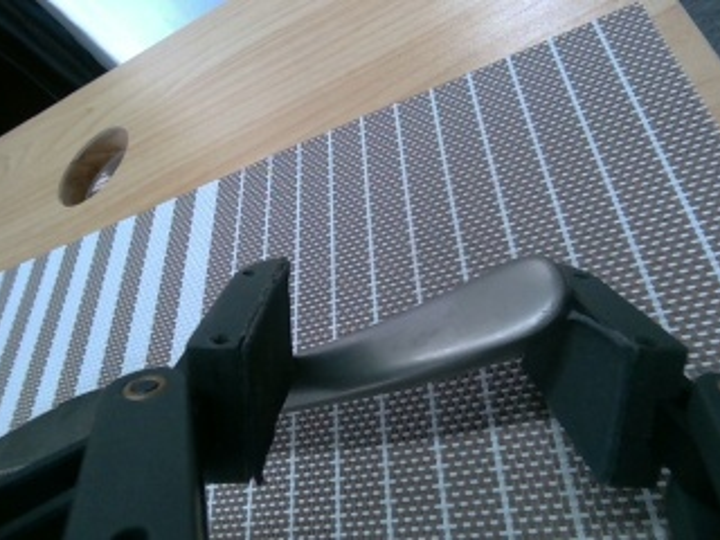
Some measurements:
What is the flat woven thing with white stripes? A placemat
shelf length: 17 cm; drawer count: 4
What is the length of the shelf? 17 cm
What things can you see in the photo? A grey handle-like object, black gripper fingers, a woven striped mat and a light wooden surface with a round hole.
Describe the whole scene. Two black gripper fingers are around a smooth grey object with a rounded end. Below it is a brown and white woven mat with stripes, lying on a light wooden surface. The wood has a round hole in it near the upper left.
How far is the striped placemat near <520, 178> from where the picture was taken (centimetres)? Its depth is about 12.9 cm.
Please tell me the depth of the point at <5, 214> as seen from the camera. Give it in centimetres. 27.7 cm from the camera.
